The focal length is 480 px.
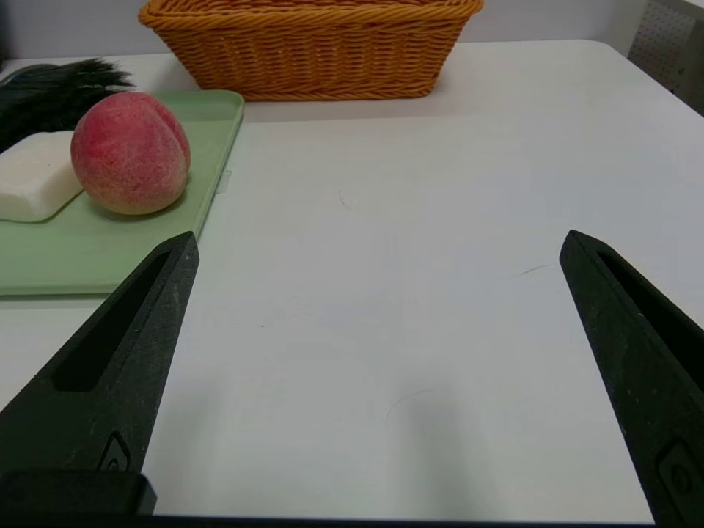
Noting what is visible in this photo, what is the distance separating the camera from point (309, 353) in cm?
23.2

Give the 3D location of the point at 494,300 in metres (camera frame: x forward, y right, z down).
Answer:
(0.257, 0.076, 0.019)

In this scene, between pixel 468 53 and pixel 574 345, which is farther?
pixel 468 53

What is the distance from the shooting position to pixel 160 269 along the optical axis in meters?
0.101

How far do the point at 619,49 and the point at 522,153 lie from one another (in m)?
0.342

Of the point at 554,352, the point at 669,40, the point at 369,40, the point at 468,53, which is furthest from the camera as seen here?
the point at 669,40

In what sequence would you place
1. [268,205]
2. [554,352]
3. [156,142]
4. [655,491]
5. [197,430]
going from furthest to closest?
[268,205] → [156,142] → [554,352] → [197,430] → [655,491]

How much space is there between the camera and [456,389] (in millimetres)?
215

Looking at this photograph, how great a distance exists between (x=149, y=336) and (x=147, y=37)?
0.597m

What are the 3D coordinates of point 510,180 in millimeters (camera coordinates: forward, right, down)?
(346, 114, -60)

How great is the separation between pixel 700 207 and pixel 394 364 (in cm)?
24.4

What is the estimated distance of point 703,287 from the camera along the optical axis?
26.3 centimetres

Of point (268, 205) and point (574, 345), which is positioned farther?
point (268, 205)

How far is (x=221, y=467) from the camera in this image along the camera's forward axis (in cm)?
18.9

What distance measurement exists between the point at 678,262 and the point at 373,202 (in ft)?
0.605

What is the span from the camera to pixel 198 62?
1.382 feet

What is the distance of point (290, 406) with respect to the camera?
0.690 feet

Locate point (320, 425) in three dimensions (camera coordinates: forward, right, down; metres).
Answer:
(0.203, -0.014, 0.069)

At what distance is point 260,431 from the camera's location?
0.660 feet

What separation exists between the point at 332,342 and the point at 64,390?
170 millimetres

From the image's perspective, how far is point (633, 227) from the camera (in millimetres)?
303

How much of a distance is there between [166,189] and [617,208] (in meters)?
0.293
